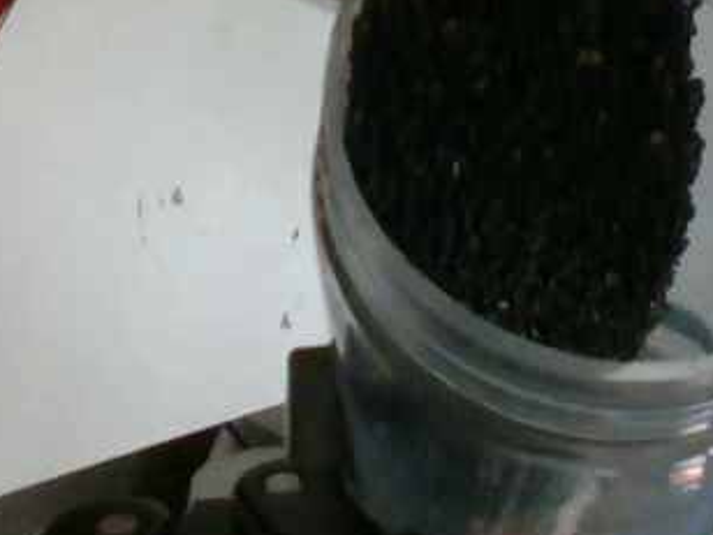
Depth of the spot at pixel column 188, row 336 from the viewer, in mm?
Approximately 527 millimeters.
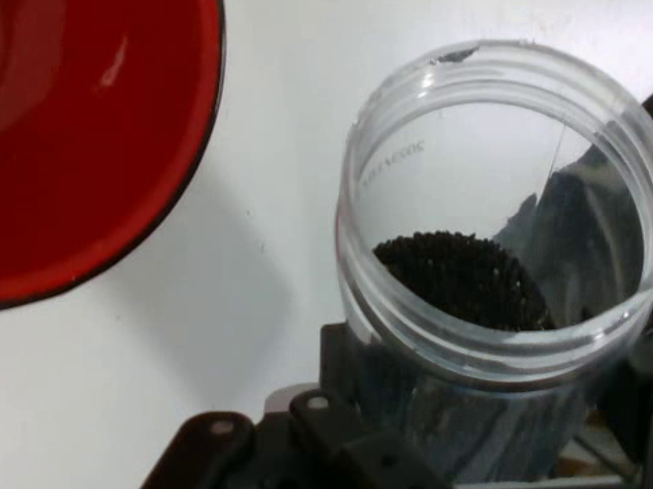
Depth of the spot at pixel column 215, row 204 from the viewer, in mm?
Approximately 325 millimeters.
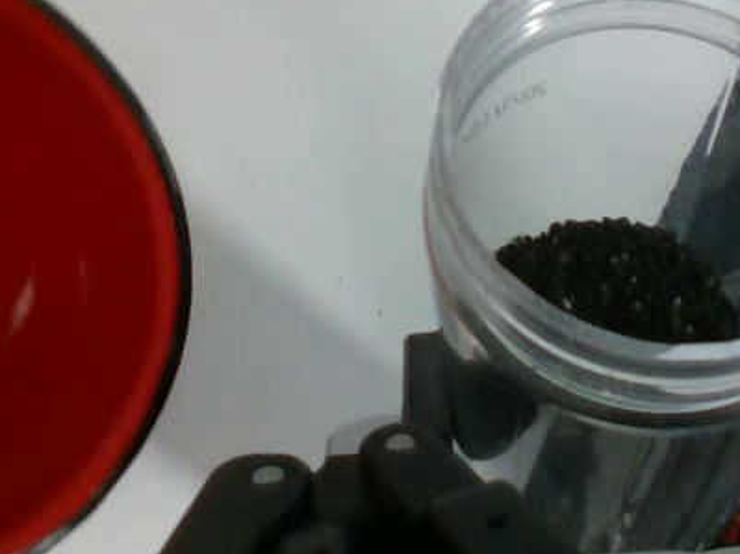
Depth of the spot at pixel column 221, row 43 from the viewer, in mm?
Approximately 353 millimeters.
